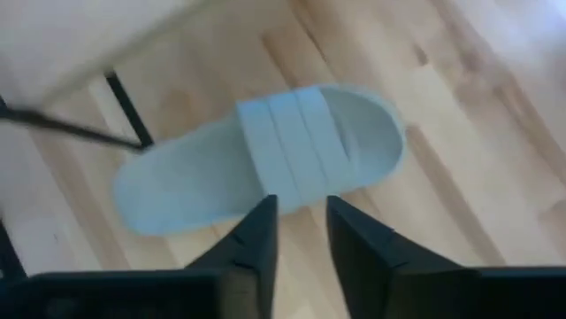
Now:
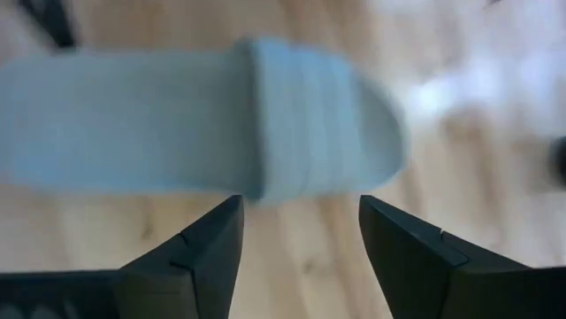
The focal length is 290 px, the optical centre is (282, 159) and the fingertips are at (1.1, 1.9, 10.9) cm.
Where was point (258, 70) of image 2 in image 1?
[242, 126]
